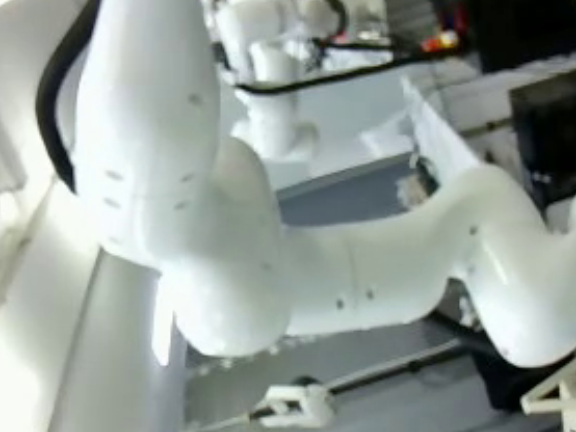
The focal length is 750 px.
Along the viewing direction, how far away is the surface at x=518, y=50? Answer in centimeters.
Approximately 183.9 centimeters.
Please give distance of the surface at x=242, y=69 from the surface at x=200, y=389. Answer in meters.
Approximately 3.276 meters.
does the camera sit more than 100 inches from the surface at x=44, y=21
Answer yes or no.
Yes.
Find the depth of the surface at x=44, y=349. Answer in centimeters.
Approximately 307.1 centimeters.
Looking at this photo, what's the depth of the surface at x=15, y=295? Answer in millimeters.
Approximately 2979 millimeters.
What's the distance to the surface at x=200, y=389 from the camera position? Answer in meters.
Approximately 4.614 meters.
